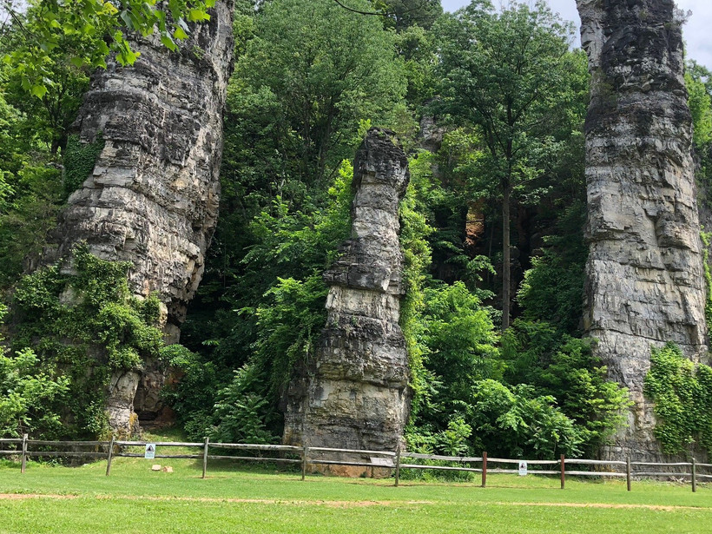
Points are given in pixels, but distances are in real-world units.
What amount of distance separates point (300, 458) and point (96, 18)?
1459 centimetres

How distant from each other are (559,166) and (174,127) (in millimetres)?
18592

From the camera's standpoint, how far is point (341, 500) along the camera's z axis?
13.3 meters

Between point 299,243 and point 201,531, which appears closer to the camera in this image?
point 201,531

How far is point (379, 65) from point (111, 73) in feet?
41.5

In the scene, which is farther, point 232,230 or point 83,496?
point 232,230

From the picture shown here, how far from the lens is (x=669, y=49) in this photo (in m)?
26.1

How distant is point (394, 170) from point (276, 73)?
11.9 meters

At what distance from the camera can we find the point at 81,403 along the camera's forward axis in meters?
20.6

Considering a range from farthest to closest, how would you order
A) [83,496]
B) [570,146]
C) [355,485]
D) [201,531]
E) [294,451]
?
[570,146], [294,451], [355,485], [83,496], [201,531]

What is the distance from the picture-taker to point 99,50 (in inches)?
289

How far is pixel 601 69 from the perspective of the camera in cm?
2679

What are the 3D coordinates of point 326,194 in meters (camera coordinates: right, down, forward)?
(-1.27, -3.20, 28.62)

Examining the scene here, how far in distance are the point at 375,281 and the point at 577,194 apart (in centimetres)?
1577

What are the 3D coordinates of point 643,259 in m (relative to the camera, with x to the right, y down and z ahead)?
(11.11, -0.30, 24.51)

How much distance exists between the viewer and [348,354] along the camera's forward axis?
1949 centimetres

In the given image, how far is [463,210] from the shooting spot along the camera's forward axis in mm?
34676

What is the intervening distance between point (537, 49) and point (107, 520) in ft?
93.9

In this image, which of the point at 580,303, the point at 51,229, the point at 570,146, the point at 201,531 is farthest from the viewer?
the point at 570,146

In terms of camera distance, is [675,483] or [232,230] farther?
[232,230]

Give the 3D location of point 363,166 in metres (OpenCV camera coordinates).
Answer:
(0.26, -3.47, 22.12)

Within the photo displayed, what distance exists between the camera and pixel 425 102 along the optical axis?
38032mm

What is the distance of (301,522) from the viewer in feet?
32.1
